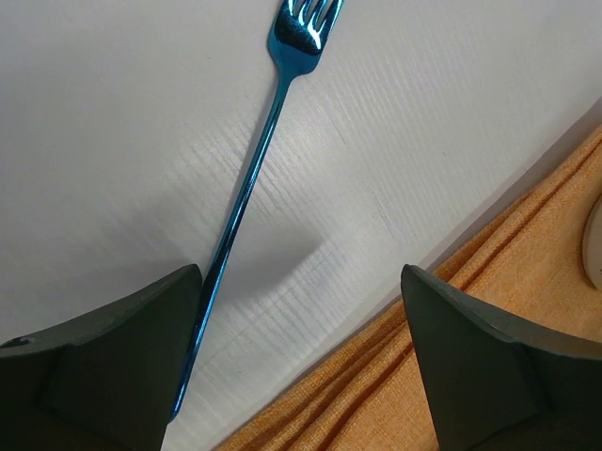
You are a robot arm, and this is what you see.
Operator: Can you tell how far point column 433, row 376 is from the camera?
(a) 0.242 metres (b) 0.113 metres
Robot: b
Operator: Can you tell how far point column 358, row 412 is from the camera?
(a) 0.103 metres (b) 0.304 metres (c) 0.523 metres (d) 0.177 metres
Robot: d
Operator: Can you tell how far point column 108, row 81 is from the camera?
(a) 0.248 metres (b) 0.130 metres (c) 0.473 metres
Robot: b
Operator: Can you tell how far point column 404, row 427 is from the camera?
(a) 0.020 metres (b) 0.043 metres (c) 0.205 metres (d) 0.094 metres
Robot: c
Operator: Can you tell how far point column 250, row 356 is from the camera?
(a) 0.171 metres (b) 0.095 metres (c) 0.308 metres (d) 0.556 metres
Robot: a
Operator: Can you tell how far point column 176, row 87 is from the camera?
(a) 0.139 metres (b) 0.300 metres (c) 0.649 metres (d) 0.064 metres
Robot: a
